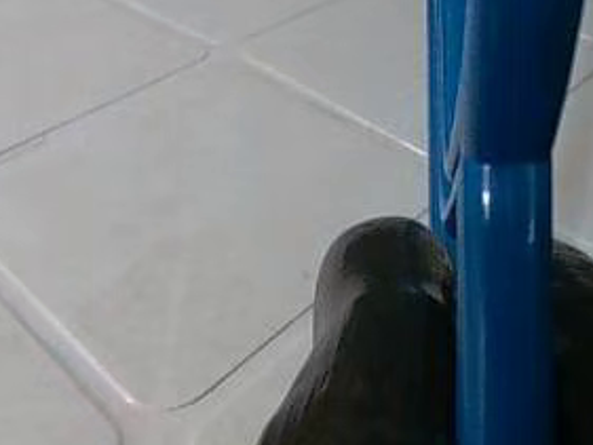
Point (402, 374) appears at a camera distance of 6.5 cm.
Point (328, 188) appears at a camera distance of 23.2 cm.
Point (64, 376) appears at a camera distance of 17.6 cm.
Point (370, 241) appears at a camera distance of 9.0 cm.
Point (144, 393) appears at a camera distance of 17.1 cm.
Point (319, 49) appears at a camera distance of 30.7 cm.
